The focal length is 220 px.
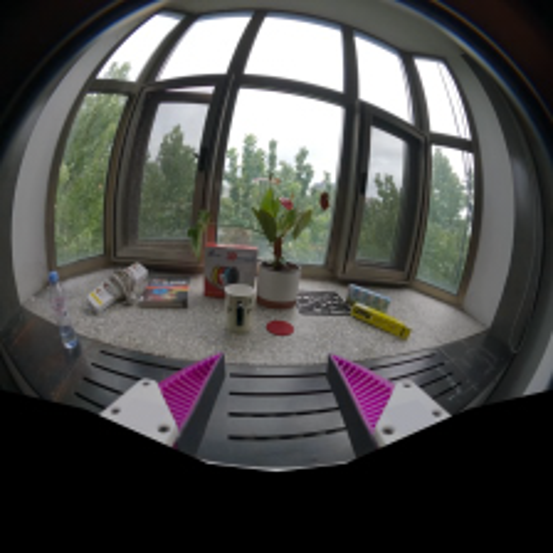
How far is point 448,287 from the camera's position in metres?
1.120

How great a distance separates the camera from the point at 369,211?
1.171 metres

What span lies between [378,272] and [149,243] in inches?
53.70

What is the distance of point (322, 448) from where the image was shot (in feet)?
0.940

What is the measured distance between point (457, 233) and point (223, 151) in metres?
1.505

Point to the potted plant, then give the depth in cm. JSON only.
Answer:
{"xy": [280, 248], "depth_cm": 82.5}

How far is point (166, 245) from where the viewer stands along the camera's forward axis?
3.515 ft

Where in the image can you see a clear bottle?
[65,317]

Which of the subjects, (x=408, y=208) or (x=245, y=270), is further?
(x=408, y=208)

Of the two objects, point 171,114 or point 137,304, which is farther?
point 171,114

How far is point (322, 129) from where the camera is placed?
100.6cm

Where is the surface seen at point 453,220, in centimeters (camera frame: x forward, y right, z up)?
(102.0, 116.0, 36.1)

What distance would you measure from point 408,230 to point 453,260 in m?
0.388

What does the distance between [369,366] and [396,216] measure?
1.065m

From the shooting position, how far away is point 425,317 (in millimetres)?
874

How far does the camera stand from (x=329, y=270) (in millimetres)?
1258

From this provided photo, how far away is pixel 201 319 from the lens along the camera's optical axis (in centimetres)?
67.4

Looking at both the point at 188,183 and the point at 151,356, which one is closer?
the point at 151,356

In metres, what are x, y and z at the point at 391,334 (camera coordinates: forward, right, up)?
(0.703, 0.426, -0.219)
